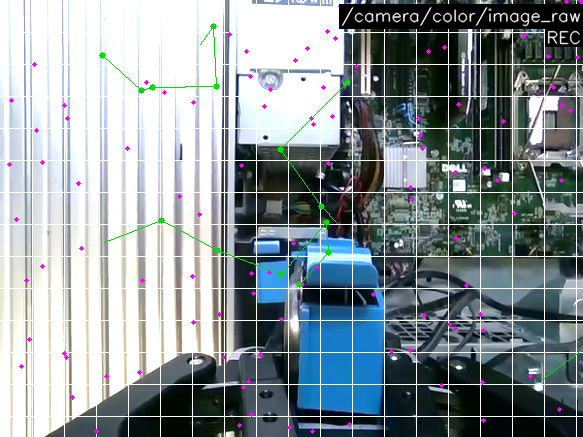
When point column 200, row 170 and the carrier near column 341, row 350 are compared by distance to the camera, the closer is the carrier near column 341, row 350.
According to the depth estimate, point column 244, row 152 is 9.4in from the camera.
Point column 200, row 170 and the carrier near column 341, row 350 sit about 12.4in from each other.
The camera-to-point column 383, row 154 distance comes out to 14.1in.
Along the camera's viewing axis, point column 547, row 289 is 12.1in out.
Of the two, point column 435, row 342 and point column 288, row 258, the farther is point column 435, row 342.
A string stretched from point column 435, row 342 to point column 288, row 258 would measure 5.8in.
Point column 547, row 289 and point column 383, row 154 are 7.4in apart.
